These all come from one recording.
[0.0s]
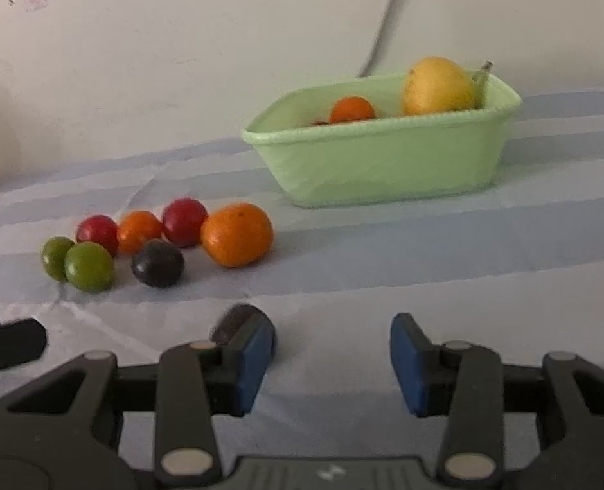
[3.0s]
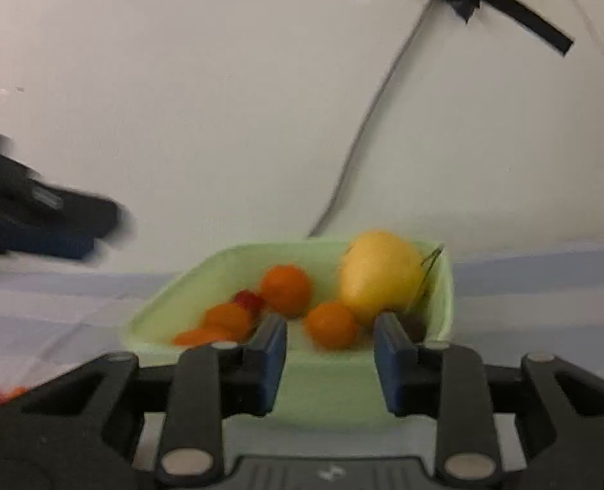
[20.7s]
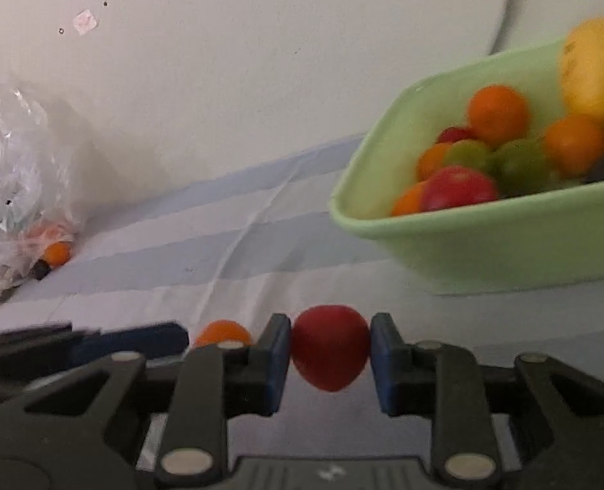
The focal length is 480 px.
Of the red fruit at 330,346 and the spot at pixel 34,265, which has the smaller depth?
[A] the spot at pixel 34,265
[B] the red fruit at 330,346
B
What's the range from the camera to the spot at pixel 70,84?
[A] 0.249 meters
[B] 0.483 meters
B
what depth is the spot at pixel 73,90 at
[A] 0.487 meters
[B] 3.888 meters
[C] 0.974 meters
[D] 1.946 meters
A
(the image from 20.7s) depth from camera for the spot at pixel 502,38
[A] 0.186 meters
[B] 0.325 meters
B
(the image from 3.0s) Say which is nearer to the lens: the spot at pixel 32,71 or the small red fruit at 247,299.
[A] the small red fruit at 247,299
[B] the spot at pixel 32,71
A
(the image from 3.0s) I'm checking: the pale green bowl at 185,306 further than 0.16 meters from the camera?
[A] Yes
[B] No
A
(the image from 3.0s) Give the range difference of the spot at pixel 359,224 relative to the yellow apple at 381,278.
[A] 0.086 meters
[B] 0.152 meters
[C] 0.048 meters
B
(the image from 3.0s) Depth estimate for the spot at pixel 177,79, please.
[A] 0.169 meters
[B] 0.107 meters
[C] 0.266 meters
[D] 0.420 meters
D
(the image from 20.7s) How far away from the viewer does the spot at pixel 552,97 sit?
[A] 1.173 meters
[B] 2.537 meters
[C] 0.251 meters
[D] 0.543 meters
C
